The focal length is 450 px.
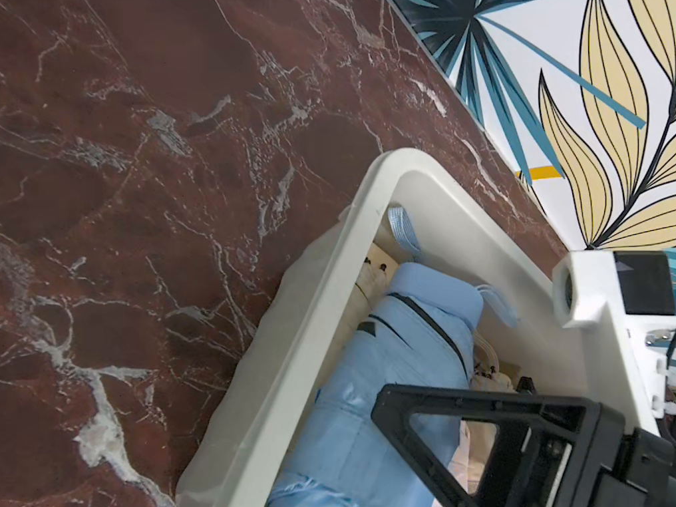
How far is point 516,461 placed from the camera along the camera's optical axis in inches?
6.23

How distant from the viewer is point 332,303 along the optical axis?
0.186 metres

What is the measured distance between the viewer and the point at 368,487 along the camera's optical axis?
0.178 meters

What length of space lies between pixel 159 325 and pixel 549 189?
0.511 meters

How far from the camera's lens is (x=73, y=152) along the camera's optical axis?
290mm

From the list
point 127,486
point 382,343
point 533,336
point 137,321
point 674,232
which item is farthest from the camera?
point 674,232

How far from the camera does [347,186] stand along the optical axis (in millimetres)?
399

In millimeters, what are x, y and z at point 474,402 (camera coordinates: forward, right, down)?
(166, 54, 54)

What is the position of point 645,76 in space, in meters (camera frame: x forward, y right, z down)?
(0.441, 0.325, -0.175)

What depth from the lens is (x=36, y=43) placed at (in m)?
0.296

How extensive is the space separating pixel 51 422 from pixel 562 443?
250 mm

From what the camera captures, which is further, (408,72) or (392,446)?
(408,72)

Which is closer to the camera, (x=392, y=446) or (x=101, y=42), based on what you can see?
(x=392, y=446)

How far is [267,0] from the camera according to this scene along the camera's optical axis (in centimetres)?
40.1

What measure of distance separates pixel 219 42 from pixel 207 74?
0.100 ft

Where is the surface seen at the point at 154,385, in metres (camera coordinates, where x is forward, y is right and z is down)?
(0.280, -0.106, 0.074)

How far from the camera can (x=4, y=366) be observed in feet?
0.812

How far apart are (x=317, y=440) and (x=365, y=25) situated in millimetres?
399

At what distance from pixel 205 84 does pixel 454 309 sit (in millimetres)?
238

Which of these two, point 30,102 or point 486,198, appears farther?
point 486,198

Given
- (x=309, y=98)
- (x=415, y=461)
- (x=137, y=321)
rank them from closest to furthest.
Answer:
(x=415, y=461)
(x=137, y=321)
(x=309, y=98)

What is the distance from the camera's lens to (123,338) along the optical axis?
0.278 metres

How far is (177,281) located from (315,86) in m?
0.203
